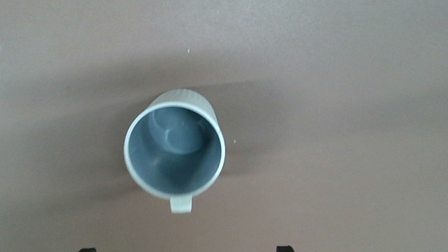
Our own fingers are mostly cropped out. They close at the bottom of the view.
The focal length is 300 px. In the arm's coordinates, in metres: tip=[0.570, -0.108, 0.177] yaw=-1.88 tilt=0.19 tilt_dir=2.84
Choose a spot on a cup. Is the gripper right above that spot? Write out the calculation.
Cup: pixel (173, 141)
Going straight down, the gripper lands at: (196, 143)
Offset right in the image: about -0.026 m
Offset up in the image: about 0.002 m
Image right, in the arm's axes = (cos(yaw), sin(yaw)) = (cos(-1.88), sin(-1.88)) = (-0.304, -0.953)
Image up, in the arm's axes = (-sin(yaw), cos(yaw)) = (0.953, -0.304)
Move = offset right * image right + offset up * image up = -0.026 * (-0.304, -0.953) + 0.002 * (0.953, -0.304) = (0.010, 0.024) m
Target = tip + move = (0.570, -0.108) + (0.010, 0.024) = (0.580, -0.084) m
Length of the move = sqrt(0.010^2 + 0.024^2) = 0.026 m
Lined up (within 0.02 m)? 0.026 >= 0.02, so no
